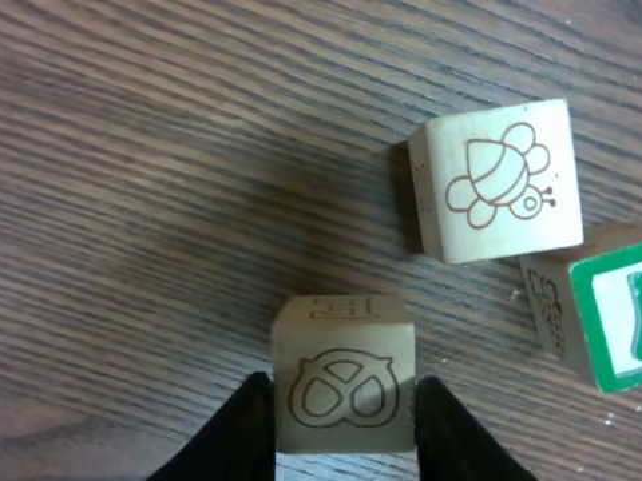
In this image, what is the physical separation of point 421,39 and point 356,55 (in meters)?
0.018

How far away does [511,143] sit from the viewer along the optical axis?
0.083 meters

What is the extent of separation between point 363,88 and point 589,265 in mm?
70

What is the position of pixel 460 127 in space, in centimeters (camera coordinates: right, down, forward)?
(2.8, -2.2, 8.4)

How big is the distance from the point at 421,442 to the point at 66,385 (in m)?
0.102

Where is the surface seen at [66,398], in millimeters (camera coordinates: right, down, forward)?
(-72, 45, 129)

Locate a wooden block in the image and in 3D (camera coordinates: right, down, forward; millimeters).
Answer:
(541,230), at (44, -2, 84)

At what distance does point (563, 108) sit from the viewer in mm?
82

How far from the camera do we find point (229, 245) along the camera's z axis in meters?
0.121

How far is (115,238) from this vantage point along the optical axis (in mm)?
124

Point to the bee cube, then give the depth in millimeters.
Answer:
(496, 181), 84 millimeters

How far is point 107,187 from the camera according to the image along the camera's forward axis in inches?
4.82

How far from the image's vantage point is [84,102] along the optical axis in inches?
4.76

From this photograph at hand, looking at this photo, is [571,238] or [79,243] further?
[79,243]

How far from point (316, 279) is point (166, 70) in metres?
0.069

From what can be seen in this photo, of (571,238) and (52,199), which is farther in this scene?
(52,199)

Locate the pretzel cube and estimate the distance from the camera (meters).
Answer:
[343, 385], 0.086 meters

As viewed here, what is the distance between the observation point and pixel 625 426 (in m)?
0.115

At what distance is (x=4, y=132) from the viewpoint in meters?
0.124
